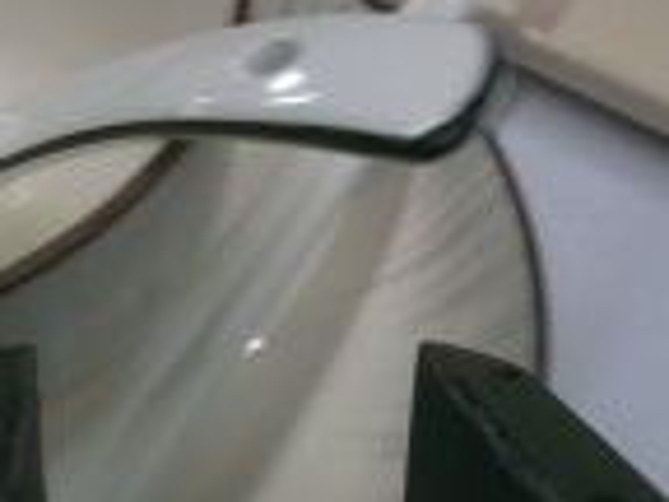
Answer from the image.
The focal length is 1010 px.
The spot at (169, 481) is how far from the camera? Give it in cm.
15.9 cm

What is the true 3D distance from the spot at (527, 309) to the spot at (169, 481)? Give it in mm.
61 mm

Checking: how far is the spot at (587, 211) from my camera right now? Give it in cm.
20.9 cm

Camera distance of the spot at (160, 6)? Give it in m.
0.147 m

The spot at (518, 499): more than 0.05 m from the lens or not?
Yes

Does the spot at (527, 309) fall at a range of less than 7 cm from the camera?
No

